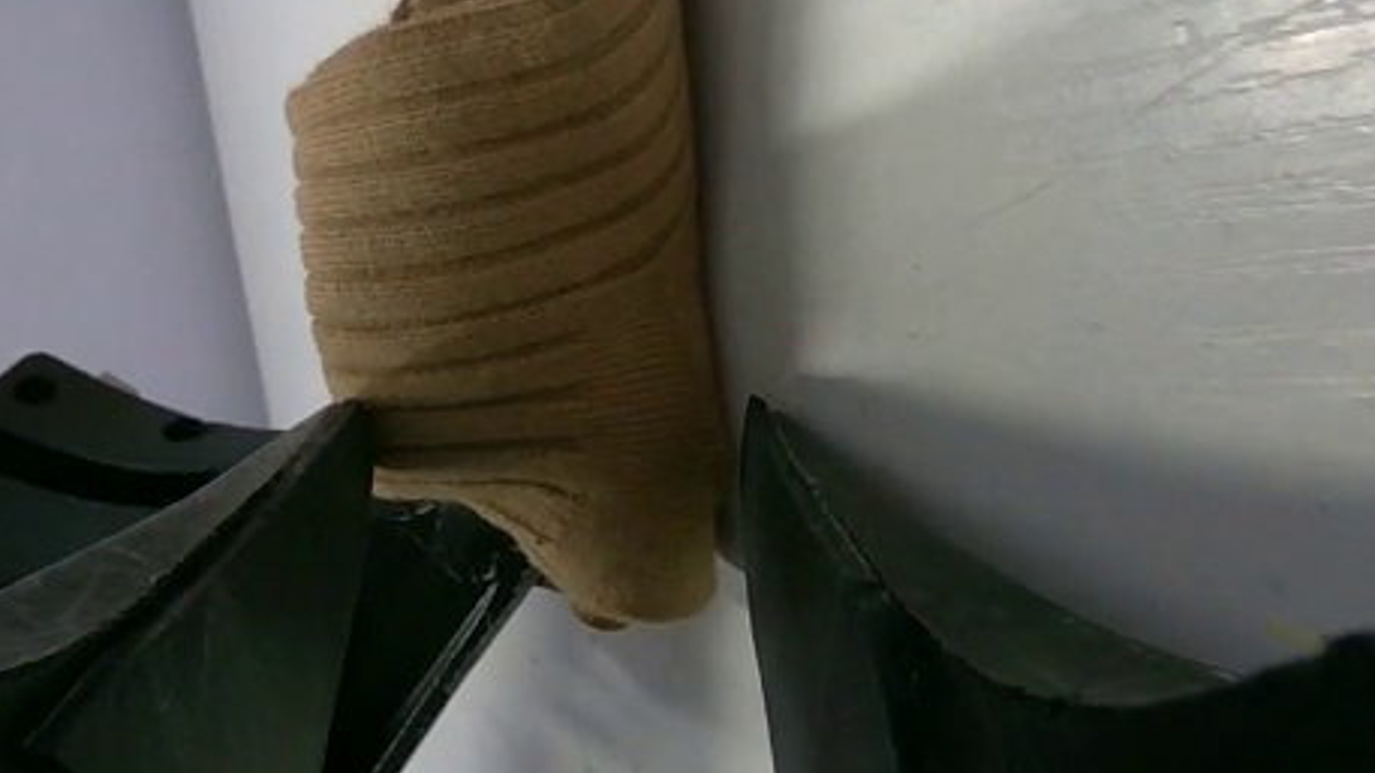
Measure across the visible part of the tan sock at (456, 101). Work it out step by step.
Physical span ≈ 4.9 cm
Edge pixels: (290, 118), (685, 78)
Span in the image = √((685 - 290)² + (118 - 78)²) = 397 px
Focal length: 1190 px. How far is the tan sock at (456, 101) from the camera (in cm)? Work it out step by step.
Depth = focal length · physical span / span in the image = 1190 · 4.9 / 397 = 14.7 cm
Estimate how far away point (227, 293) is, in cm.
83.1
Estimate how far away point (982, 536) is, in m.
0.115
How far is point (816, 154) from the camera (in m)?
0.130
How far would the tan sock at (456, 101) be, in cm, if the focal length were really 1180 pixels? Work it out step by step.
Depth = focal length · physical span / span in the image = 1180 · 4.9 / 397 = 14.6 cm
